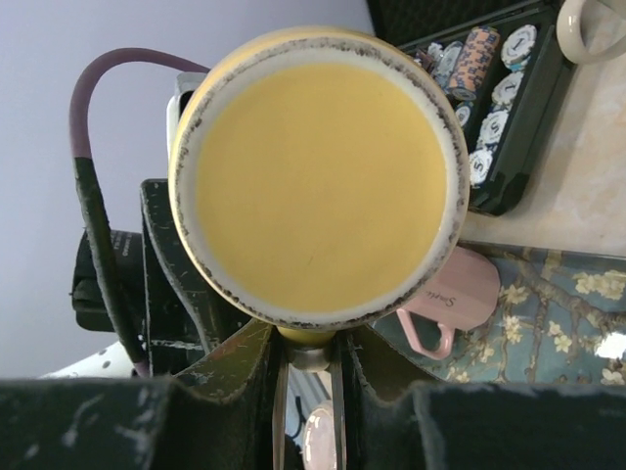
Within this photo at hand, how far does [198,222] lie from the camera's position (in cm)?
7.8

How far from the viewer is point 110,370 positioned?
34.2 centimetres

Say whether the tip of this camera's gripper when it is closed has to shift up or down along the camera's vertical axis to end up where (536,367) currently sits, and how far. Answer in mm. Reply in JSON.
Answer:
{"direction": "down", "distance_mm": 95}

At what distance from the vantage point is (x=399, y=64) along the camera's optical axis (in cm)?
7.2

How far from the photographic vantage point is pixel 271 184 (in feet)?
0.250

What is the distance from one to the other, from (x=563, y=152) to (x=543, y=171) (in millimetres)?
26

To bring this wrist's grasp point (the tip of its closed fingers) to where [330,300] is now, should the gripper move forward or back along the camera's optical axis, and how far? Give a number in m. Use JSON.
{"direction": "back", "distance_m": 0.066}

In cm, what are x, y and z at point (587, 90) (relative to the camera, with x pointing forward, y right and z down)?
(39.9, 26.5, -14.0)

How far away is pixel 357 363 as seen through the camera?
0.082 meters

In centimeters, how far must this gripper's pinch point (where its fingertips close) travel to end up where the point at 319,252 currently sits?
7.2

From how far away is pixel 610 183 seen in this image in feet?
1.165

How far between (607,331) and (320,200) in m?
0.344

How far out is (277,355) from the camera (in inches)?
3.43

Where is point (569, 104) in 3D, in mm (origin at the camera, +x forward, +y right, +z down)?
(412, 256, -130)

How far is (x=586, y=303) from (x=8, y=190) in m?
0.701

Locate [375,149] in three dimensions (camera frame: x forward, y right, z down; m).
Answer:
(0.075, 0.011, -0.015)

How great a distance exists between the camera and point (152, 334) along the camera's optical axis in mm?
200

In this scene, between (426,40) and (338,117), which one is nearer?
(338,117)

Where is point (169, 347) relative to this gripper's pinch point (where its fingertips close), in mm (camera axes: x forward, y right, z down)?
(52, -68, 31)

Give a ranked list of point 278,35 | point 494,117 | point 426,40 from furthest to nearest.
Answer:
point 426,40 → point 494,117 → point 278,35

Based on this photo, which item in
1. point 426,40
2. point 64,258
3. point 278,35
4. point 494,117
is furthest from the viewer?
point 64,258

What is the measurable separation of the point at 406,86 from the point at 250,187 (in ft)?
0.106

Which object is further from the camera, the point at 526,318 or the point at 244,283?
the point at 526,318

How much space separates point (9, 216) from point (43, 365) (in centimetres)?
24.4

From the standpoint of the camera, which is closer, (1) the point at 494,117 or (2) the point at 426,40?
(1) the point at 494,117

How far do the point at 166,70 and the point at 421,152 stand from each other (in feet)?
2.038

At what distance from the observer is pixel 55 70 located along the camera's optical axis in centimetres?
56.3
